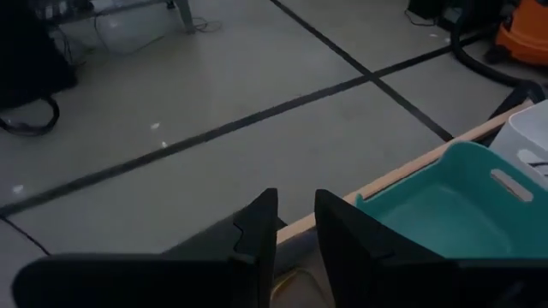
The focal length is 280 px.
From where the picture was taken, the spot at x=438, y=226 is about 0.3 meters away.
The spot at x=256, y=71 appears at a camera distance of 2.0 meters.
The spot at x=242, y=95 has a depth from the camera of 1.8 meters.
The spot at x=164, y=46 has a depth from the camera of 2.2 meters.
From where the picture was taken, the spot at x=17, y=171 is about 1.4 meters away.
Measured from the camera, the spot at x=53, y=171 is 1.4 meters away.
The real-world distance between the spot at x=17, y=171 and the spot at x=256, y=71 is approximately 1.5 meters.
